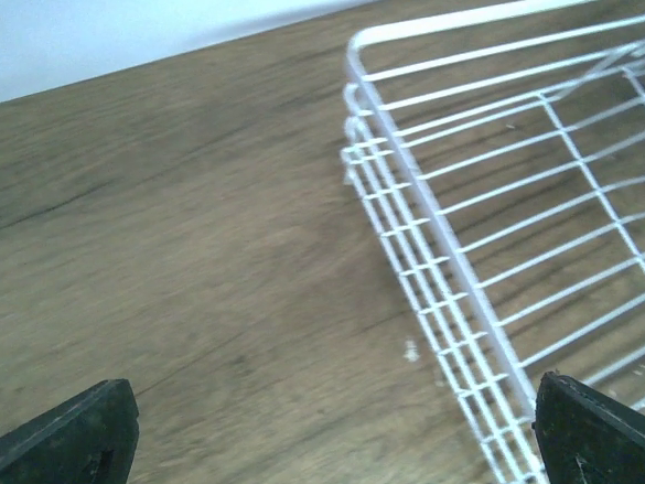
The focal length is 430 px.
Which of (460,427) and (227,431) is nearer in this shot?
(227,431)

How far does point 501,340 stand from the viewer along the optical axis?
0.607ft

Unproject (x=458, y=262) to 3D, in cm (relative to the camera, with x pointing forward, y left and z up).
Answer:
(19.3, -6.1, -0.9)

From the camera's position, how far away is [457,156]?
36.2 centimetres

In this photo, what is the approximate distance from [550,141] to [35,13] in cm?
40.4

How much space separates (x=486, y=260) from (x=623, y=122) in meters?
0.227

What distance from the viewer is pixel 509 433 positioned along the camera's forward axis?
0.953 ft

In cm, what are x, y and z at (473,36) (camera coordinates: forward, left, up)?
(41.3, -14.6, 19.8)

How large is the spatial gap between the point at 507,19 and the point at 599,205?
0.210 metres

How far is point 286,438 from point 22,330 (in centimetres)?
17.1

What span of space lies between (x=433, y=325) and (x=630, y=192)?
9.45 inches

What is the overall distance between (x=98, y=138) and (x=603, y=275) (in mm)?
407

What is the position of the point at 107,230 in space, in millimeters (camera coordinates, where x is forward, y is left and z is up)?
(289, 143, 7)

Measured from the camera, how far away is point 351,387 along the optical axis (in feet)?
0.928

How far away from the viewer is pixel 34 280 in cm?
27.0

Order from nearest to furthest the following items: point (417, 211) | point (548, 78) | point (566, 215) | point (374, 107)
point (374, 107), point (417, 211), point (566, 215), point (548, 78)

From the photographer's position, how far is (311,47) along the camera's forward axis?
1.220 ft

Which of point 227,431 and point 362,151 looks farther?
point 362,151

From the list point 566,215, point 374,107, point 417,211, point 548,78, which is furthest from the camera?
point 548,78

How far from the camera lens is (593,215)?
1.207 feet

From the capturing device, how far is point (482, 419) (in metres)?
0.291

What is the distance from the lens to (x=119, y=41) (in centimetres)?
31.0

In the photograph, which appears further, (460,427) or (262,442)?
(460,427)
